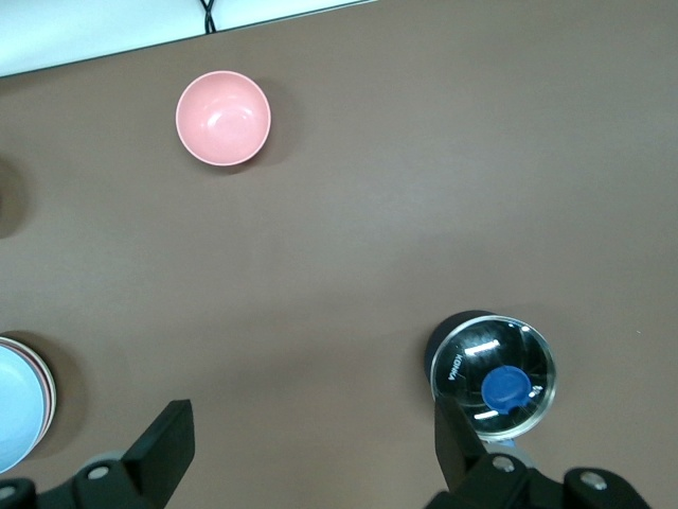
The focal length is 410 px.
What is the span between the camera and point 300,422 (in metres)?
0.644

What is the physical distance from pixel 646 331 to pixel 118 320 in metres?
0.827

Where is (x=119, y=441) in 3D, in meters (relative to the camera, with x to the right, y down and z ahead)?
(-0.356, 0.297, 0.650)

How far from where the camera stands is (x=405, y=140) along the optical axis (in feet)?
2.064

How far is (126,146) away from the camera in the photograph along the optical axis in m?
0.639

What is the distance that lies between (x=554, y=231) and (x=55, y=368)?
0.816 metres

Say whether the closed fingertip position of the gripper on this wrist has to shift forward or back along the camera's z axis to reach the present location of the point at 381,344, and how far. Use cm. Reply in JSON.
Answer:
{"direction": "forward", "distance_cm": 47.6}

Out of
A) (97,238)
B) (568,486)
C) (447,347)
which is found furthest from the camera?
(97,238)

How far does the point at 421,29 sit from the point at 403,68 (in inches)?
2.58

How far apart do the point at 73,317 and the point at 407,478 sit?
0.587 meters

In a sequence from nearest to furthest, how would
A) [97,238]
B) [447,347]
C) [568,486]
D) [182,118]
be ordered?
1. [568,486]
2. [447,347]
3. [182,118]
4. [97,238]

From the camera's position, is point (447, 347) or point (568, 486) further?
point (447, 347)

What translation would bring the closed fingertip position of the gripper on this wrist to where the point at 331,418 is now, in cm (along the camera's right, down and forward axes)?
(-0.6, 19.5, 47.9)

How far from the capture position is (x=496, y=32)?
2.029ft

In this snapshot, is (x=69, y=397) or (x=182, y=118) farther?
(x=69, y=397)

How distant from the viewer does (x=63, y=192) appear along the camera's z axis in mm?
644

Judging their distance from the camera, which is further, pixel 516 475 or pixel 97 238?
pixel 97 238

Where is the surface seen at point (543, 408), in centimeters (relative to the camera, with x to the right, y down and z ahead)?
(26.7, 20.1, 53.6)

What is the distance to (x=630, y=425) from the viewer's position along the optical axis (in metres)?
0.627

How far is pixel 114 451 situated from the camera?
0.649m

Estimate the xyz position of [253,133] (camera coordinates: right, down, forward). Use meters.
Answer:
(-0.133, -0.186, 0.617)

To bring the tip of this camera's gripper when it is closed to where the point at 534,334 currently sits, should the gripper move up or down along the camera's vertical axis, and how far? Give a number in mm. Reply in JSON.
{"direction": "down", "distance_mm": 44}

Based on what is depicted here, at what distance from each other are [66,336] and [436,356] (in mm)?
576

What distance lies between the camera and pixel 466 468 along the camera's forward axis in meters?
0.113

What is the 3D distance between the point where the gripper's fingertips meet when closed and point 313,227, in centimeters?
48.8

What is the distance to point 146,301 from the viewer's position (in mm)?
648

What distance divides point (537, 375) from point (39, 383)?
71.7 centimetres
